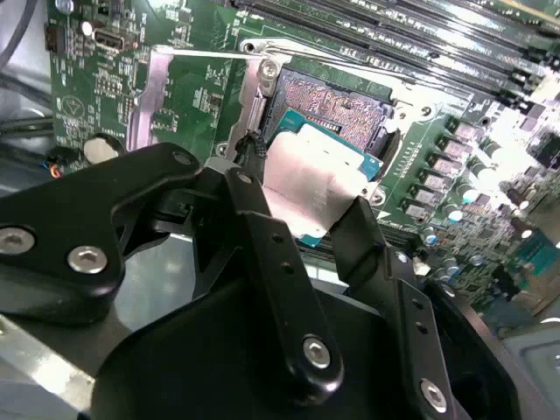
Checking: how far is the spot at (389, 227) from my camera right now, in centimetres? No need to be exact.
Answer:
It's about 22 cm away.
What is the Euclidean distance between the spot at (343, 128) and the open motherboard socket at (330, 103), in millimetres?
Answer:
Roughly 15 mm.
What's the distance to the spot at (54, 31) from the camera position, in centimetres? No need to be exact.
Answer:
Close to 17 cm.
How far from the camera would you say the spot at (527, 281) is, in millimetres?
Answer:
It's roughly 215 mm from the lens.
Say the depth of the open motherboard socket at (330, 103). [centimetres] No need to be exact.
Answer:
Roughly 17 cm.
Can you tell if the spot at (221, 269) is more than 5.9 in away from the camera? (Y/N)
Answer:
N
